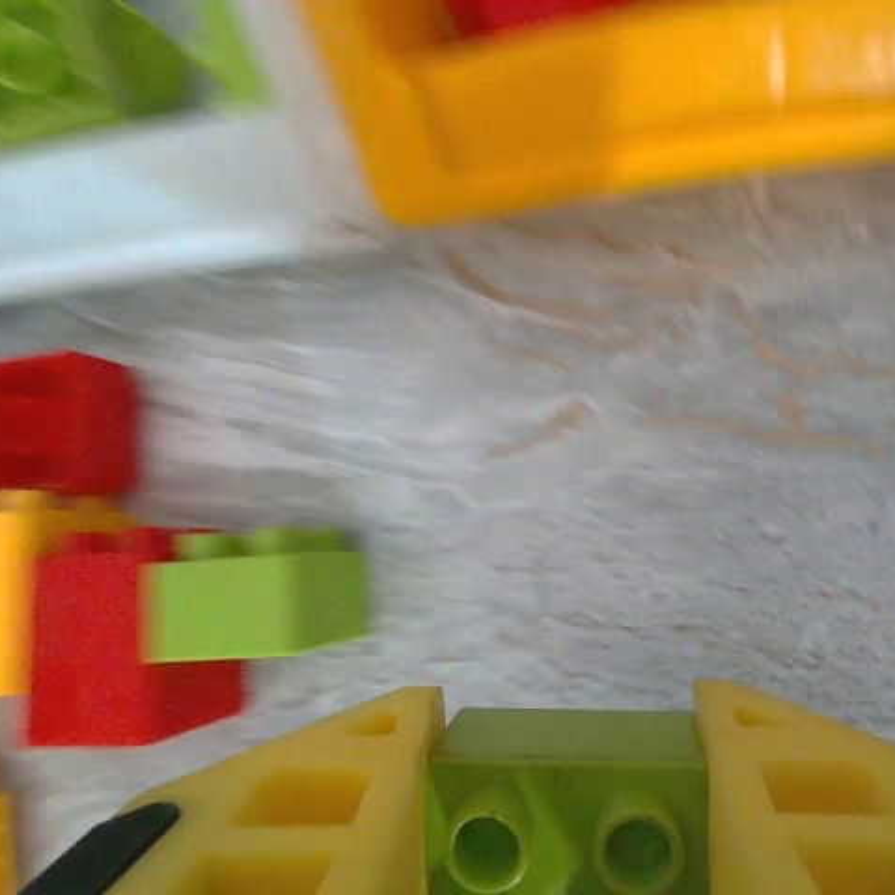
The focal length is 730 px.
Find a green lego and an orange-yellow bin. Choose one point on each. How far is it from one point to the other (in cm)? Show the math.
Green lego: at (580, 802), depth ≈ 7.3 cm
Orange-yellow bin: at (659, 92), depth ≈ 12.2 cm
Offset in the image plane ≈ 9.7 cm
Depth offset = 12.2 - 7.3 = 4.9 cm
Total distance = √(offset in the image plane² + depth offset²) = √(9.7² + 4.9²) = 10.9 cm
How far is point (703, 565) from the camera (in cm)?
15.0
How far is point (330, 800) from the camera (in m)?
0.070
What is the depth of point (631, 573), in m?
0.153
